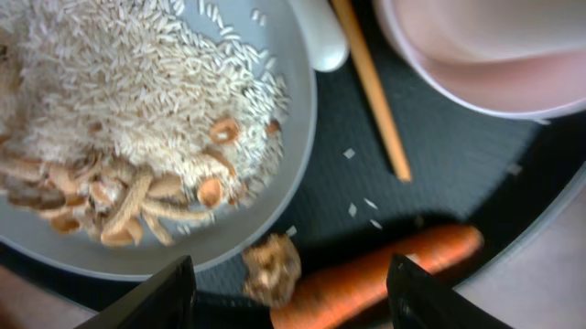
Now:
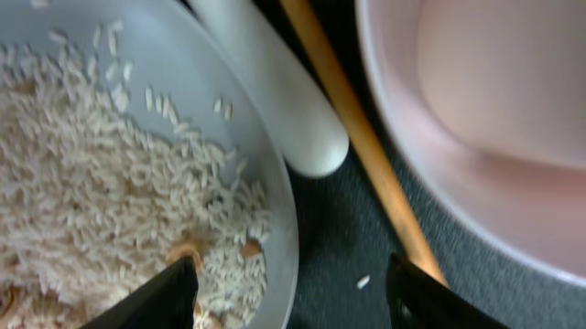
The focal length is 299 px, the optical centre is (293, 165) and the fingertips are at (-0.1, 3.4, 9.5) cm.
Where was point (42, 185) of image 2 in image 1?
[119, 68]
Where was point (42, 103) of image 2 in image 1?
[113, 3]
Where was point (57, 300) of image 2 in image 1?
[128, 161]
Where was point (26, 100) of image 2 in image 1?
out of view
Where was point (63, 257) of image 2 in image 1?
[134, 126]
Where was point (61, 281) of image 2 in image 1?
[132, 146]
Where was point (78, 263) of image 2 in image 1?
[146, 131]
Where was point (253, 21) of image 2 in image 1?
out of view
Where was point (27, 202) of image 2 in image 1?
[107, 80]
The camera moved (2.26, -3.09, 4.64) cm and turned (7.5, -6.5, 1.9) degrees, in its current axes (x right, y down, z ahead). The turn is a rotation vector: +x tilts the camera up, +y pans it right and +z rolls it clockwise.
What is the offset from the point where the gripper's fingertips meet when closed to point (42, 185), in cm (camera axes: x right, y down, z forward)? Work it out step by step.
Same point in image 1: (119, 68)
Lens distortion: small
With the camera's turn undone = (119, 68) rotated by (-7.5, 6.5, -1.9) degrees = (164, 119)
Parallax in x = 164 - 42 = 122 px
Pixels from centre = 164 - 293 = -129 px
Depth = (focal length * move right - pixels from centre * move ahead) / parallax = (299 * 2.26 - (-129) * 4.64) / 122 = (675.74 - (-598.56)) / 122 = 1274.3 / 122 = 10.4 cm
Right of the camera ≈ -8.9 cm
Down from the camera ≈ 0.7 cm
From the fingertips = (right, down, depth) - fingertips = (-8.9, 0.7, 10.4) - (-0.1, 3.4, 9.5) = (-8.8, -2.7, 0.9) cm
Between the fingers? no
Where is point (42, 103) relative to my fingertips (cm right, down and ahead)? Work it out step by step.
Same point in image 1: (113, 3)
Lens distortion: small
With the camera's turn undone = (113, 3) rotated by (-7.5, 6.5, -1.9) degrees = (161, 63)
Parallax in x = 161 - 42 = 119 px
Pixels from centre = 161 - 293 = -132 px
Depth = (focal length * move right - pixels from centre * move ahead) / parallax = (299 * 2.26 - (-132) * 4.64) / 119 = (675.74 - (-612.48)) / 119 = 1288.22 / 119 = 10.8 cm
Right of the camera = (x - centre x) * depth / focal length = (42 - 293) * 10.8 / 299 = -9.1 cm
Down from the camera = (y - centre y) * depth / focal length = (103 - 165) * 10.8 / 299 = -2.2 cm
From the fingertips = (right, down, depth) - fingertips = (-9.1, -2.2, 10.8) - (-0.1, 3.4, 9.5) = (-9.0, -5.6, 1.3) cm
Between the fingers? no
